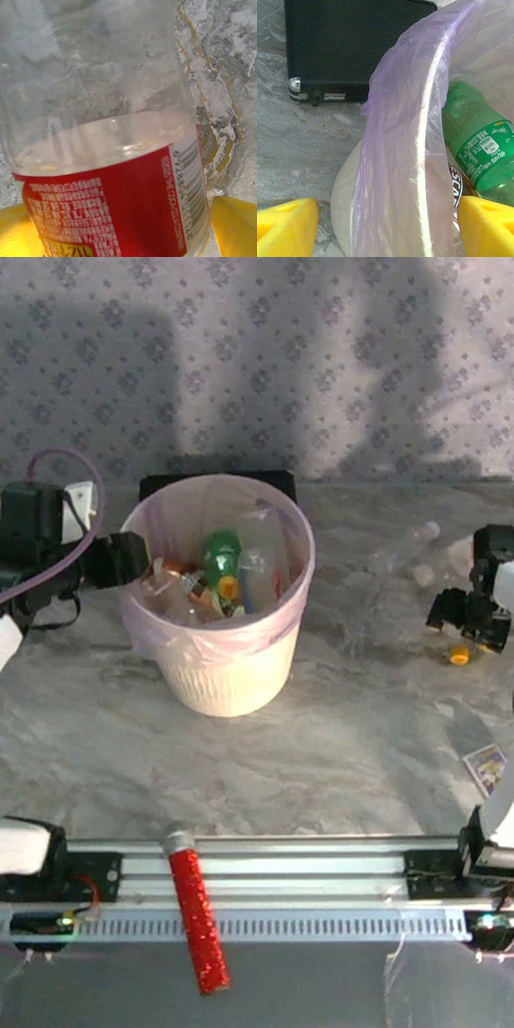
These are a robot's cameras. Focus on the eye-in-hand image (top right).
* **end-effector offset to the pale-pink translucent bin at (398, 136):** Right 0.2 inches, then up 1.3 inches, then forward 0.0 inches
